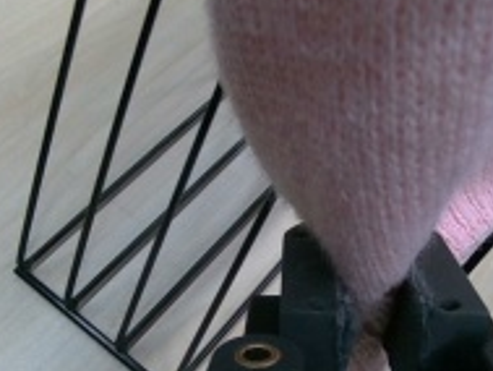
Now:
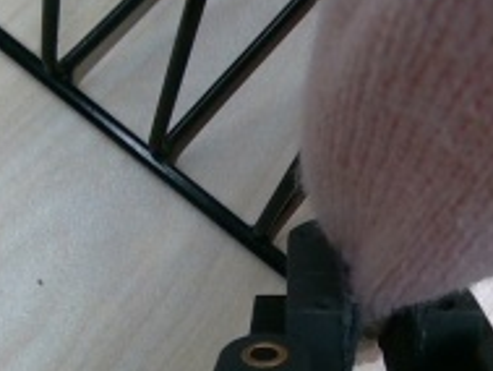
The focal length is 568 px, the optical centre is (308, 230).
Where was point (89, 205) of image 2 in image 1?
out of view
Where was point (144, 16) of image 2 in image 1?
[165, 312]
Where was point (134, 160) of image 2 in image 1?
out of view
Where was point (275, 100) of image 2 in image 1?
hidden
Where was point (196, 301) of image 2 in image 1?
out of view
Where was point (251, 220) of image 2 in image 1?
out of view
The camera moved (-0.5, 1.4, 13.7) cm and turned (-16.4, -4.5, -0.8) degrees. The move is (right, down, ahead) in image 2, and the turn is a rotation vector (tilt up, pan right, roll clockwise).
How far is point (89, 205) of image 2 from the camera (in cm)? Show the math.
Same point in image 1: out of view, so can't triangulate
Depth ~ 13.7 cm
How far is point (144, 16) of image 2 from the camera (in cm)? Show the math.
Same point in image 1: (165, 312)
Lens distortion: small
With the camera's turn undone = (165, 312) rotated by (16.4, 4.5, 0.8) degrees = (212, 147)
Disparity in y = 147 - 16 = 131 px
Pixels from centre = 147 - 230 = -83 px
Depth = (focal length * move down - pixels from centre * move ahead) / disparity = (568 * 1.4 - (-83) * 13.7) / 131 = (795.2 - (-1137.1)) / 131 = 1932.3 / 131 = 14.8 cm
